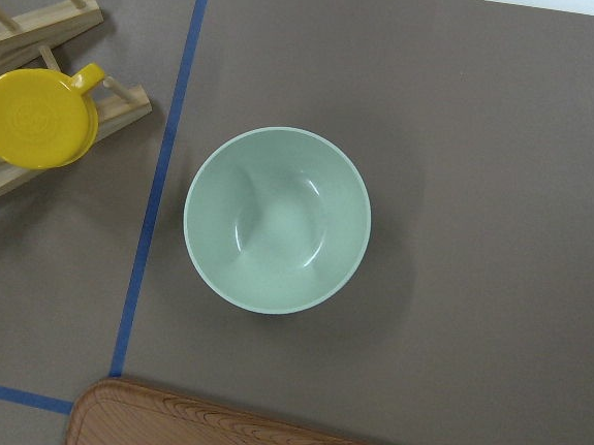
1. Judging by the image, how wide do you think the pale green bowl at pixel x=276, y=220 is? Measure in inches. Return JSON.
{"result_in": 5.2}
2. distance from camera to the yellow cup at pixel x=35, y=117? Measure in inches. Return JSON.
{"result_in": 12.5}
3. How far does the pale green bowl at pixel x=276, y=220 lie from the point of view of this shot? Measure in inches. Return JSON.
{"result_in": 15.3}
